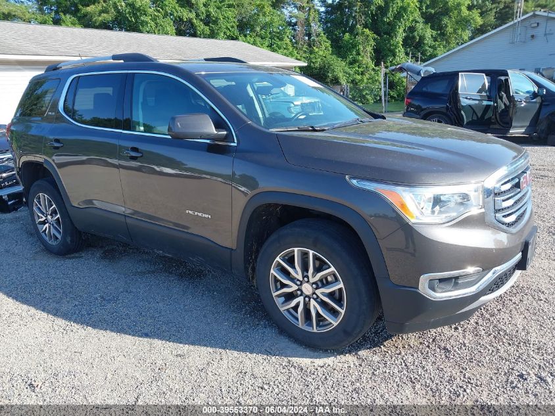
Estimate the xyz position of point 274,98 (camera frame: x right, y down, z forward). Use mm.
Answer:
(-24, -875, 3617)

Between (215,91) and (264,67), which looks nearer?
(215,91)

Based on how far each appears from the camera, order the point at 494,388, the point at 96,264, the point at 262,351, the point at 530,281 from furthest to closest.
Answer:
the point at 96,264, the point at 530,281, the point at 262,351, the point at 494,388

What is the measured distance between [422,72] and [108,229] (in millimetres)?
15508

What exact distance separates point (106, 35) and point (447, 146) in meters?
20.5

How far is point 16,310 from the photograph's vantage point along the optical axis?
3.77 m

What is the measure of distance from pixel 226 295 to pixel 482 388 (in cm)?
207

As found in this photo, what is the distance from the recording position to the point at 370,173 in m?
2.60

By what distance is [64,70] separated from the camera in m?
4.68

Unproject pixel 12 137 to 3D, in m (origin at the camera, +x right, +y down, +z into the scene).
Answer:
(-3.01, -0.80, 5.15)

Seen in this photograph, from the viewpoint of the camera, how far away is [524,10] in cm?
4170

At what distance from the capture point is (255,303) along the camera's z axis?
371 centimetres

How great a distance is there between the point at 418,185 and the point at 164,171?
1.94m

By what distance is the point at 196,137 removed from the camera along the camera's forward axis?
314cm

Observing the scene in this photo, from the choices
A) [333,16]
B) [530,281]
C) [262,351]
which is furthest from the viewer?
[333,16]

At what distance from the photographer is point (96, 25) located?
88.4 feet

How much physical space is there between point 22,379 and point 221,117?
2153 mm

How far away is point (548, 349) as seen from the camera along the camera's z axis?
2.87 metres

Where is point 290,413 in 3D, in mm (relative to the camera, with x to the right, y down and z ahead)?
(74, 1127, 2494)

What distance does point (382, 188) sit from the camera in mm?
2543

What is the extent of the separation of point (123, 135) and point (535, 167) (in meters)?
7.19

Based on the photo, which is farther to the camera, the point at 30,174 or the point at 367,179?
the point at 30,174

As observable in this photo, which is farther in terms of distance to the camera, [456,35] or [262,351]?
[456,35]
